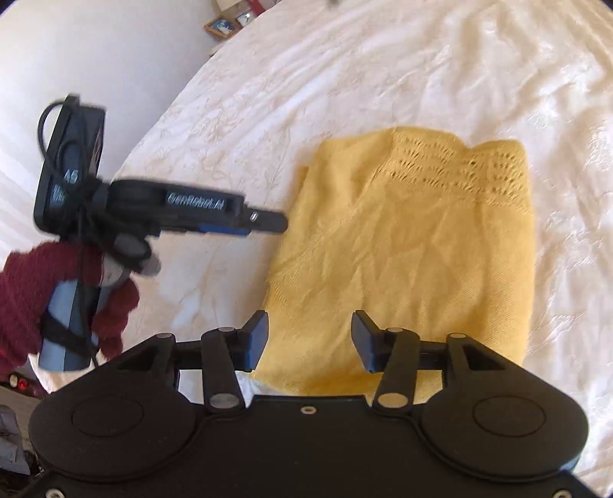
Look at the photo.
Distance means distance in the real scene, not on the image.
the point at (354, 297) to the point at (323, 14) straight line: 71 cm
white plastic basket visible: False
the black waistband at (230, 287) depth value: Black waistband not visible
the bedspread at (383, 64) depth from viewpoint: 32 cm
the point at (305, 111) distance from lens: 34 cm
